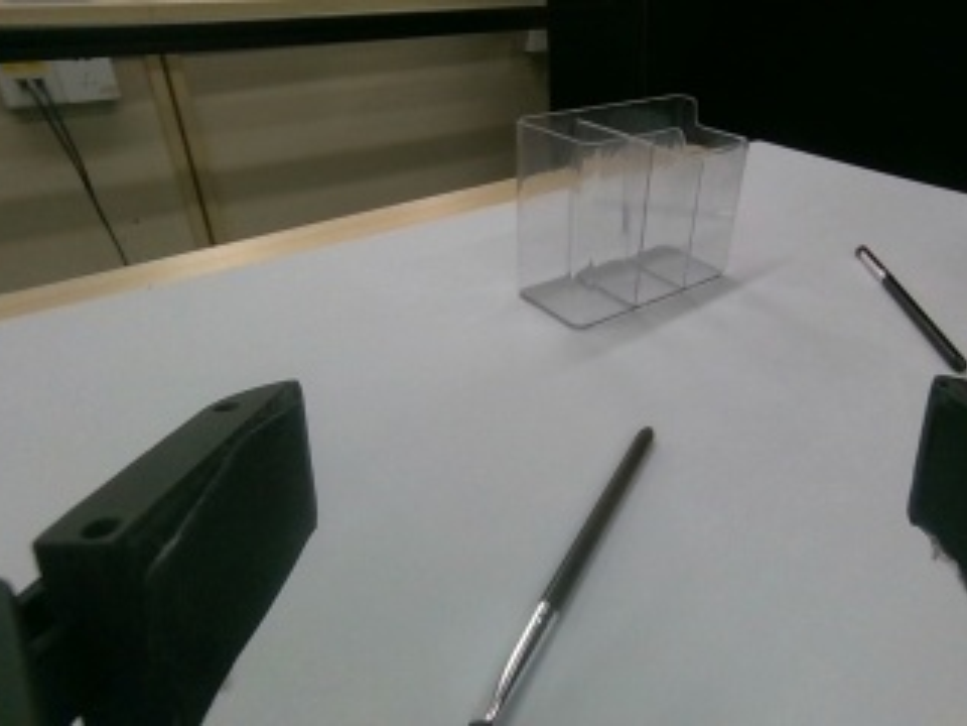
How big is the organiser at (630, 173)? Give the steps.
Physical span ≈ 12.3 cm
Edges: (631, 101), (631, 307)
Apparent span = 307 - 101 = 206 px
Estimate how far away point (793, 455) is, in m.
0.275
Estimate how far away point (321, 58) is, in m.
1.410
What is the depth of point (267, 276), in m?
0.402
